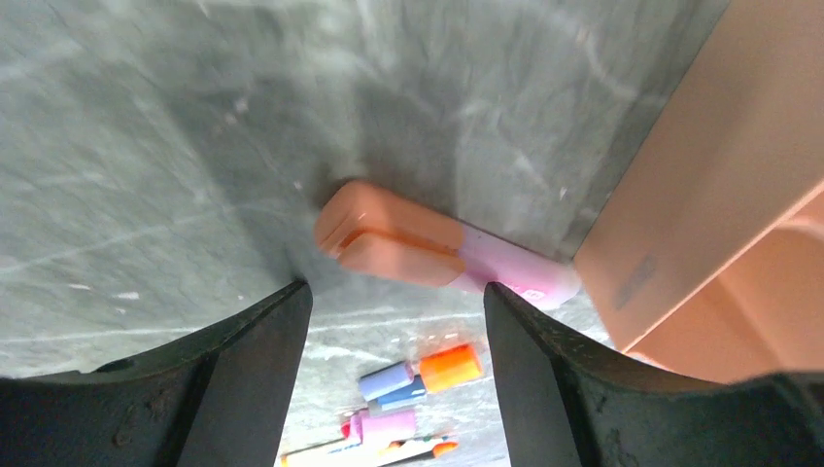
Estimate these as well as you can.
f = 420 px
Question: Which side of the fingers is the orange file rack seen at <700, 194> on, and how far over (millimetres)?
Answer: Should be 81 millimetres to the right.

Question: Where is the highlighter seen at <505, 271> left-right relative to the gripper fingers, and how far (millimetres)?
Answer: Approximately 41 millimetres to the right.

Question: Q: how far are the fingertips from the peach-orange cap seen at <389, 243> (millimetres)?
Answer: Distance is 36 millimetres.

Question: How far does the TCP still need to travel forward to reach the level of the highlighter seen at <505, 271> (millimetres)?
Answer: 8 millimetres forward.

